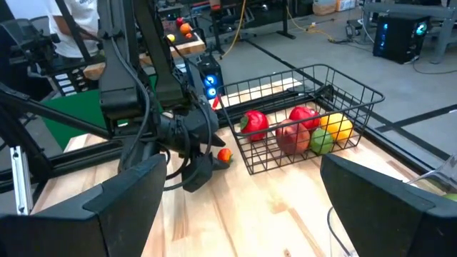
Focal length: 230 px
* **the dark red apple at column 293, row 134 physical width (cm):** 7
* **distance from camera to the dark red apple at column 293, row 134 (cm):** 46
* **the red tomato at column 254, row 121 range from camera (cm):** 53
